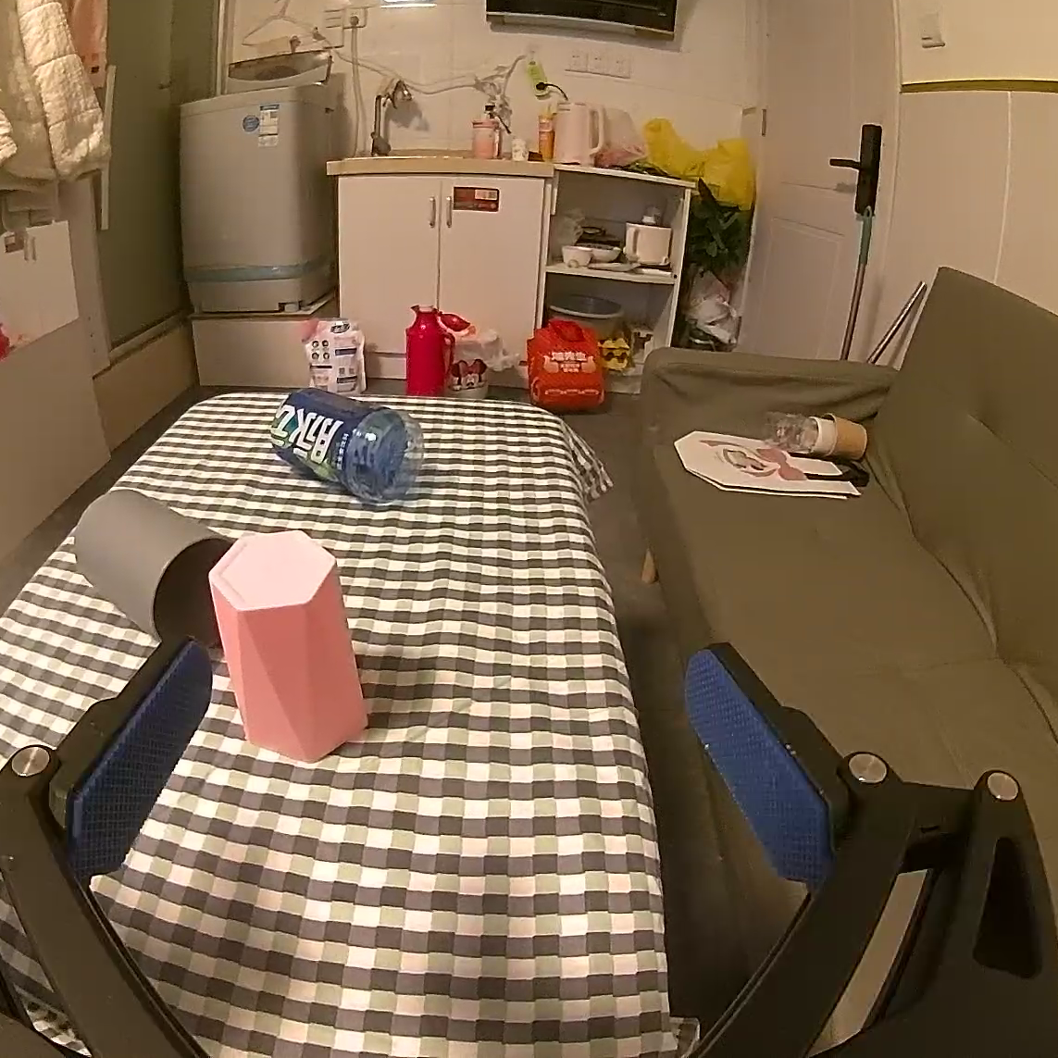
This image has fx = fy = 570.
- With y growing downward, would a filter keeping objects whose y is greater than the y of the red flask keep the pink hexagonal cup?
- yes
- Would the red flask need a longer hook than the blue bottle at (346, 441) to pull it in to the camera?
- yes
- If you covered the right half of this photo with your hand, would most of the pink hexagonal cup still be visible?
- yes
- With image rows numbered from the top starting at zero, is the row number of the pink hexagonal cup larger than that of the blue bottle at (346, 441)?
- yes
